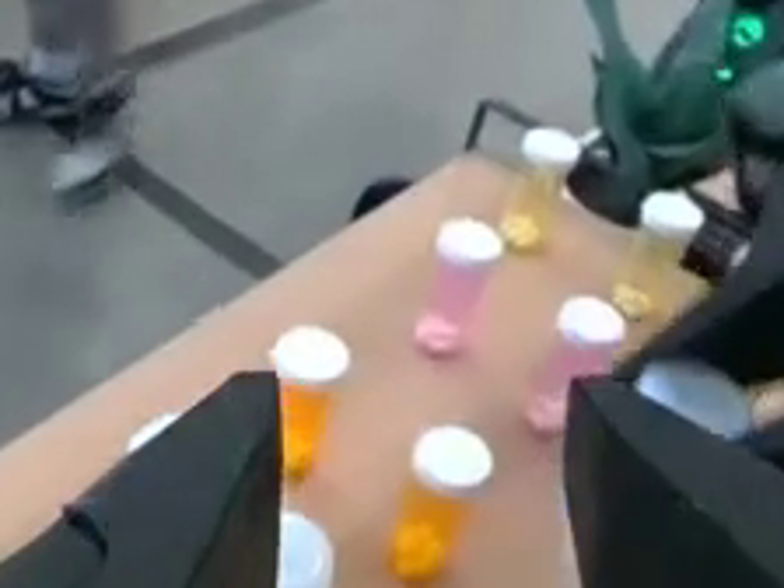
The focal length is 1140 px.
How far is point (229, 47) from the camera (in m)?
2.632
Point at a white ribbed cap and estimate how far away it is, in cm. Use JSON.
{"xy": [467, 243], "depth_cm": 48.5}
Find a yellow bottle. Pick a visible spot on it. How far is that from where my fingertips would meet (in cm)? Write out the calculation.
Where the fingertips would meet: at (444, 431), depth ≈ 11.0 cm
Yellow bottle: at (547, 148), depth ≈ 56.0 cm
Ahead = object depth - fingertip depth = 56.0 - 11.0 = 45.0 cm
Right of the fingertips ≈ 9.3 cm
Down from the fingertips ≈ -6.1 cm
Distance = √(ahead² + right² + down²) = √(45.0² + 9.3² + (-6.1)²) = 46.4 cm
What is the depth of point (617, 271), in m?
0.585
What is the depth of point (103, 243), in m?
2.033
